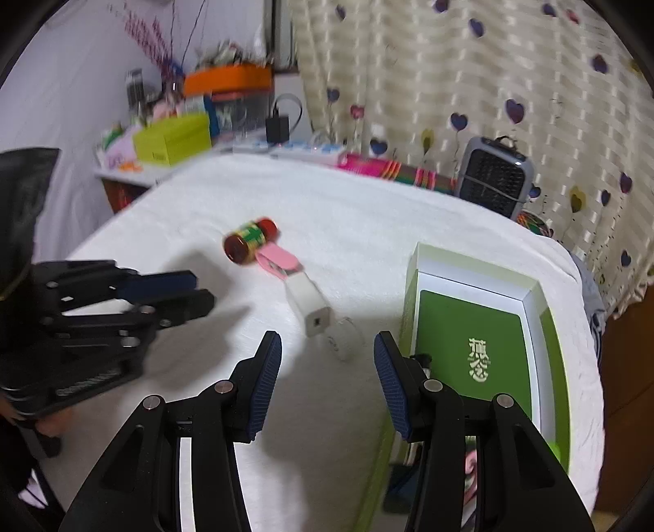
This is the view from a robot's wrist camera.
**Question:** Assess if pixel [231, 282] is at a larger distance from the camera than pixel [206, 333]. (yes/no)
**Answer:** Yes

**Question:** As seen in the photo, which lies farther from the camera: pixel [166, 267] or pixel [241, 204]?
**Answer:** Pixel [241, 204] is the more distant one.

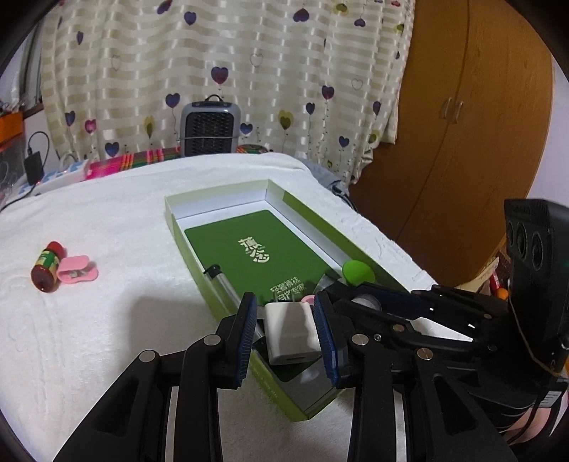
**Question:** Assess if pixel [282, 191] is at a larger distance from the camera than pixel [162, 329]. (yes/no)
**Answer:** Yes

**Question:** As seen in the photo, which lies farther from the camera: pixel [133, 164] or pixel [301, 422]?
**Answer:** Pixel [133, 164] is the more distant one.

